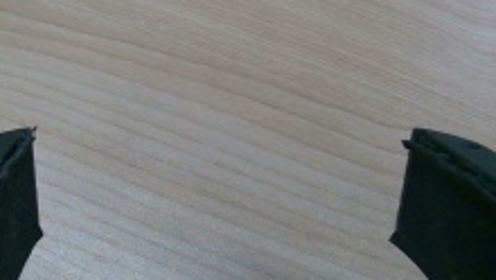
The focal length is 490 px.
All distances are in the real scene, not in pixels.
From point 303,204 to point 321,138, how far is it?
2.5cm

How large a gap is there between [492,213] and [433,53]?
5.15 inches

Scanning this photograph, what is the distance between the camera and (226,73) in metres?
0.175

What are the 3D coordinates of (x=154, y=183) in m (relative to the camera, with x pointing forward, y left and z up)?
(0.147, 0.029, -0.013)

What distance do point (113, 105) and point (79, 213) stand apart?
4.0 centimetres

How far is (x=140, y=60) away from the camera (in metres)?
0.173

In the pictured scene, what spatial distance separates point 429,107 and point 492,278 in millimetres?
110

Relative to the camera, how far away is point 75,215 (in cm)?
13.8

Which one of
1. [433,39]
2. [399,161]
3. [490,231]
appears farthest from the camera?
[433,39]

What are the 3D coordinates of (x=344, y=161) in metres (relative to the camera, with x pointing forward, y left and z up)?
(0.162, -0.030, -0.007)

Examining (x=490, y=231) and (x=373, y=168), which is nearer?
(x=490, y=231)

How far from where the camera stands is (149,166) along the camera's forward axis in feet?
0.493

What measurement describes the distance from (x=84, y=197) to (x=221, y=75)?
0.212ft

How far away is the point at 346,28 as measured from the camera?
196 mm

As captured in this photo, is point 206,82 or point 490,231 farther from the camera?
point 206,82

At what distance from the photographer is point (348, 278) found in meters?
0.141

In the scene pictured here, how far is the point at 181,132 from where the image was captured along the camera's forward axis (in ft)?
0.521

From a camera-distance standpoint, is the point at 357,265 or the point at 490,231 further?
the point at 357,265

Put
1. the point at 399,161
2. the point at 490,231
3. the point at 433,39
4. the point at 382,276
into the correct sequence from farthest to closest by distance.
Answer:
the point at 433,39
the point at 399,161
the point at 382,276
the point at 490,231

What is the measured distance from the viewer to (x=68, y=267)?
130 mm

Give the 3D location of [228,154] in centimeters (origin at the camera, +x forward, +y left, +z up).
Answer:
(15.7, 0.7, -0.5)

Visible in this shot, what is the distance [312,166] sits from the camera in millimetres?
159

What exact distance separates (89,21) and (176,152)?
0.220 feet
